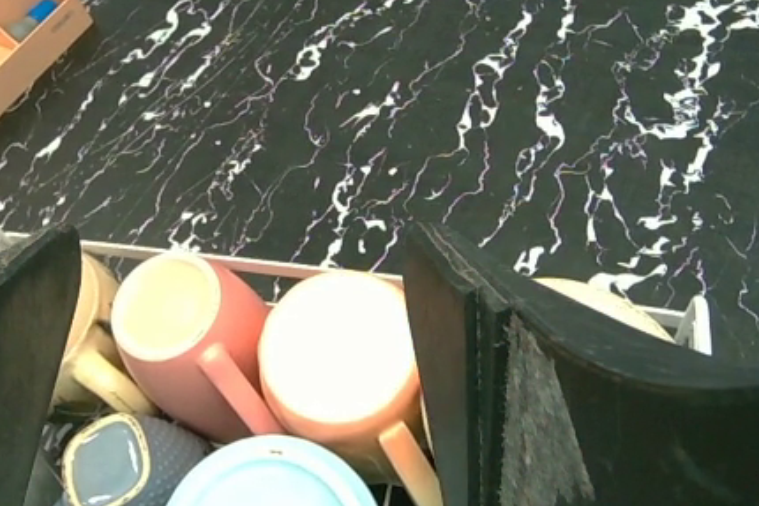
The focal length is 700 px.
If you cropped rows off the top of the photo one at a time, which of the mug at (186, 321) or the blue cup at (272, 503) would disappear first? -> the mug
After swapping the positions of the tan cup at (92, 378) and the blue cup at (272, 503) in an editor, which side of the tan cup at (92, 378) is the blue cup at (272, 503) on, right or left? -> left
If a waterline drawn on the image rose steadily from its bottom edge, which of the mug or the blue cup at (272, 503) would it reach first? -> the blue cup
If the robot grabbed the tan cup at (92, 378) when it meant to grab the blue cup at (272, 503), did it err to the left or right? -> left
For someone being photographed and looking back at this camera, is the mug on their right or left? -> right
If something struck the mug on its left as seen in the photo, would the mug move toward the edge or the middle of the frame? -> the middle
